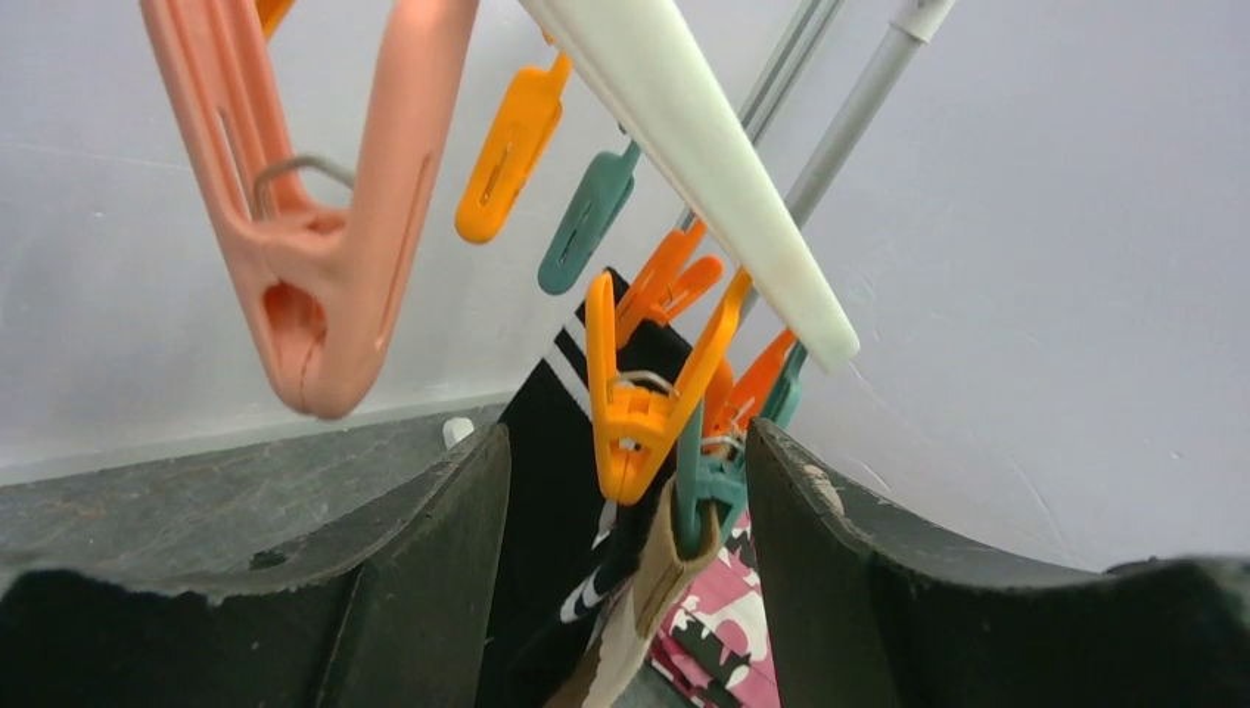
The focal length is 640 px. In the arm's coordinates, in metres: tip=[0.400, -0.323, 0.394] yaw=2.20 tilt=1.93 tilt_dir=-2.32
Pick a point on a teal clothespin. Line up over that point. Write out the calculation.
Teal clothespin: at (690, 494)
Going straight down, the gripper lands at: (626, 435)
Offset right in the image ~ 0.027 m
Offset up in the image ~ 0.010 m (as if seen from straight overhead; perspective puts the point's pixel below the landing spot)
Image right, in the arm's axes = (cos(yaw), sin(yaw)) = (cos(2.20), sin(2.20)) = (-0.589, 0.808)
Image up, in the arm's axes = (-sin(yaw), cos(yaw)) = (-0.808, -0.589)
Move = offset right * image right + offset up * image up = 0.027 * (-0.589, 0.808) + 0.010 * (-0.808, -0.589) = (-0.024, 0.016) m
Goal = tip + move = (0.400, -0.323) + (-0.024, 0.016) = (0.376, -0.307) m
Length of the move = sqrt((-0.024)**2 + 0.016**2) = 0.029 m
Lined up already (within 0.02 m)? 0.029 >= 0.02, so no
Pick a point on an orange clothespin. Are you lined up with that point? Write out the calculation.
Orange clothespin: at (637, 400)
Going straight down, the gripper lands at: (626, 435)
Offset right in the image ~ 0.001 m
Offset up in the image ~ 0.009 m
Image right, in the arm's axes = (cos(yaw), sin(yaw)) = (cos(2.20), sin(2.20)) = (-0.589, 0.808)
Image up, in the arm's axes = (-sin(yaw), cos(yaw)) = (-0.808, -0.589)
Move = offset right * image right + offset up * image up = 0.001 * (-0.589, 0.808) + 0.009 * (-0.808, -0.589) = (-0.008, -0.004) m
Goal = tip + move = (0.400, -0.323) + (-0.008, -0.004) = (0.392, -0.327) m
Length of the move = sqrt((-0.008)**2 + (-0.004)**2) = 0.009 m
Lined up (within 0.02 m)? 0.009 < 0.02, so yes
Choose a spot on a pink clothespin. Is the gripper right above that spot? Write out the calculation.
Pink clothespin: at (323, 252)
Going straight down, the gripper lands at: (626, 435)
Offset right in the image ~ -0.059 m
Offset up in the image ~ -0.049 m (as if seen from straight overhead; perspective puts the point's pixel above the landing spot)
Image right, in the arm's axes = (cos(yaw), sin(yaw)) = (cos(2.20), sin(2.20)) = (-0.589, 0.808)
Image up, in the arm's axes = (-sin(yaw), cos(yaw)) = (-0.808, -0.589)
Move = offset right * image right + offset up * image up = -0.059 * (-0.589, 0.808) + (-0.049) * (-0.808, -0.589) = (0.074, -0.019) m
Goal = tip + move = (0.400, -0.323) + (0.074, -0.019) = (0.474, -0.342) m
Length of the move = sqrt(0.074**2 + (-0.019)**2) = 0.076 m
Lined up (within 0.02 m)? 0.076 >= 0.02, so no
